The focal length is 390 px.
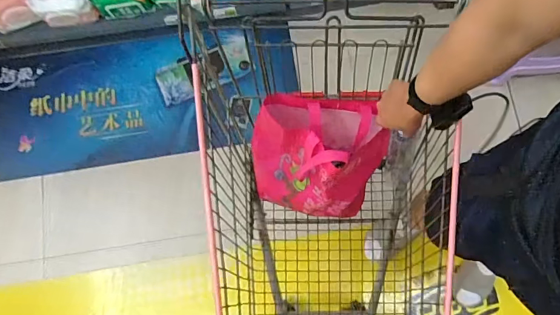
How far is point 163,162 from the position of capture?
4.817ft

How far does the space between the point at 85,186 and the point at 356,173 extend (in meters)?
1.05

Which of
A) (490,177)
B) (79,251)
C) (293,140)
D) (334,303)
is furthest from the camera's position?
(79,251)

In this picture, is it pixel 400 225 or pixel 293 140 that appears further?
pixel 400 225

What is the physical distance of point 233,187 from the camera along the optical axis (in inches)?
32.88

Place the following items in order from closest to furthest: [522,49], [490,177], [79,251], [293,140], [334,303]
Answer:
[522,49]
[490,177]
[293,140]
[334,303]
[79,251]

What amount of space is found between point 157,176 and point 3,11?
0.67m

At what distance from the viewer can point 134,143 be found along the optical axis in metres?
1.53

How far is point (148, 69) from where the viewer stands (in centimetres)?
153.6

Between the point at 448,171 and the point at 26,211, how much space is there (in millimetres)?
1412

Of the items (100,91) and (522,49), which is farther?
(100,91)

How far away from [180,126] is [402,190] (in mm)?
922

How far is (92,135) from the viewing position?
1.49 m

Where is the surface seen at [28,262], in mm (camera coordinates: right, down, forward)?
(-821, 350, 1398)

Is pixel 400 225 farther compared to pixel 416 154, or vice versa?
pixel 400 225

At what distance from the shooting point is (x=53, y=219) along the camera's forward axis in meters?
1.44

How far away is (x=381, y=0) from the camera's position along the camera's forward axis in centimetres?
146.7

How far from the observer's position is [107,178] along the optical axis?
143.8 cm

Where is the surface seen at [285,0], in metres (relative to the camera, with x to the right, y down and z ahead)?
(0.024, -0.537, 1.376)

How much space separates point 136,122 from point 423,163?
1.09m

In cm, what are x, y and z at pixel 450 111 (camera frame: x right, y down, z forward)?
(26.4, -7.1, 58.4)

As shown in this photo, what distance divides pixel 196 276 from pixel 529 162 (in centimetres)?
119.4

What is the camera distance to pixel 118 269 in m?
1.38
